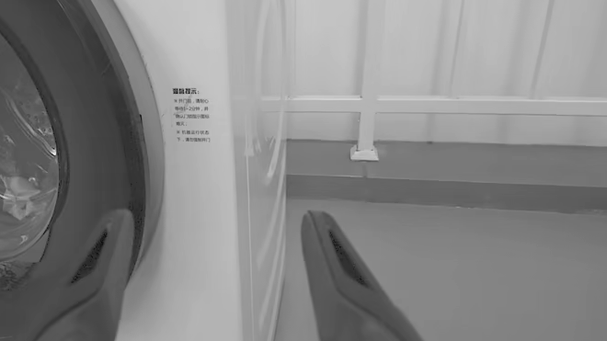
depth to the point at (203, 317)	0.5 m
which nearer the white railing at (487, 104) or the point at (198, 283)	the point at (198, 283)
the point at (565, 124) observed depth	1.5 m
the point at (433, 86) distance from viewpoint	1.4 m
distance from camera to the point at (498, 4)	1.3 m
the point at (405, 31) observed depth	1.4 m
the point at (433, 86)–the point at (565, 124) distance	0.4 m
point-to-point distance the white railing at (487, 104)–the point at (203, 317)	1.1 m
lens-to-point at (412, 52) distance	1.4 m
